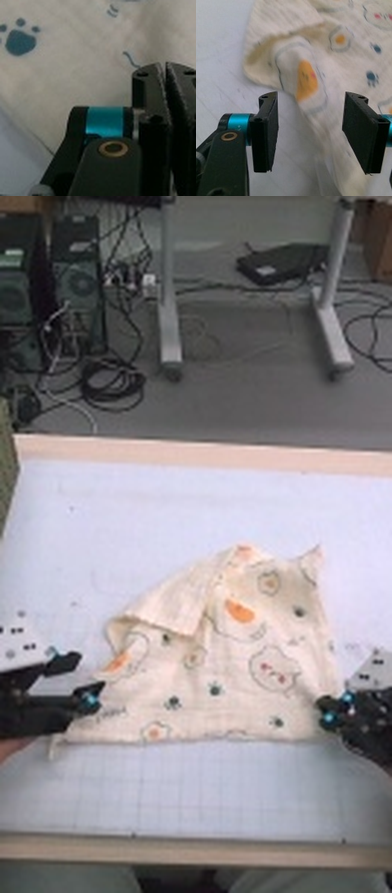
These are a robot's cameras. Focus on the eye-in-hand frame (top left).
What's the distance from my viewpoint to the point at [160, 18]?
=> The distance from the camera to the point at [160, 18] comes out to 12.6 cm.
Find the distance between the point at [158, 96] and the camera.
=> The z-distance from the camera to the point at [158, 96] is 8.3 cm.
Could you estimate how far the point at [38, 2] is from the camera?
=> The camera sees the point at [38, 2] at a depth of 13.0 cm.
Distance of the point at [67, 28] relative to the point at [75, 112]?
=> Between the point at [75, 112] and the point at [67, 28], the distance is 5.1 cm.
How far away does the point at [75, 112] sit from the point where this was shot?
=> Relative to the camera, the point at [75, 112] sits at a depth of 8.4 cm.
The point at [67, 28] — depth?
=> The distance between the lens and the point at [67, 28] is 12.6 cm.
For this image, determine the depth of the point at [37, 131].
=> In camera coordinates, the point at [37, 131] has a depth of 11.2 cm.
